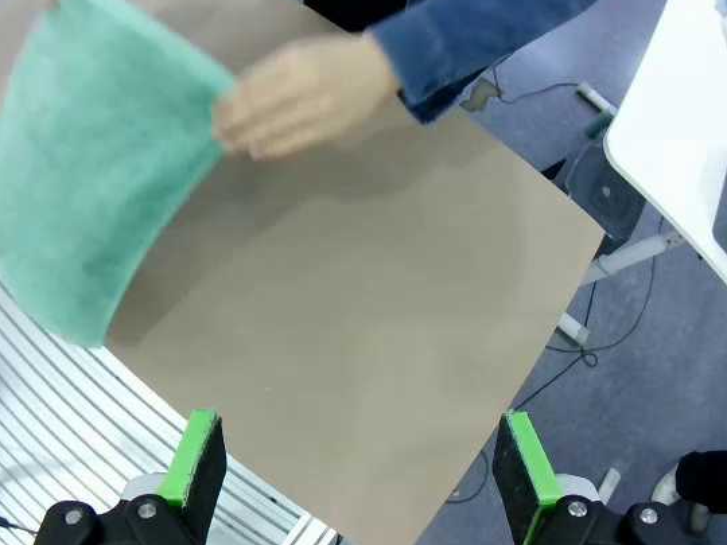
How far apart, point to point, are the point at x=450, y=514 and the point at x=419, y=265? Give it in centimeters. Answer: 114.7 cm.
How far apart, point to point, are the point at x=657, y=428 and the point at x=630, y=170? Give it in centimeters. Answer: 136.7 cm.
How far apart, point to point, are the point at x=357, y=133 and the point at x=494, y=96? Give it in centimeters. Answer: 135.7 cm.
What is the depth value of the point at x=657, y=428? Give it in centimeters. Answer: 163.2 cm.
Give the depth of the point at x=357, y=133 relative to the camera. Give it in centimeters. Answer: 69.1 cm.
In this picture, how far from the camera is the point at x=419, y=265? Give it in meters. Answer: 0.658 m.
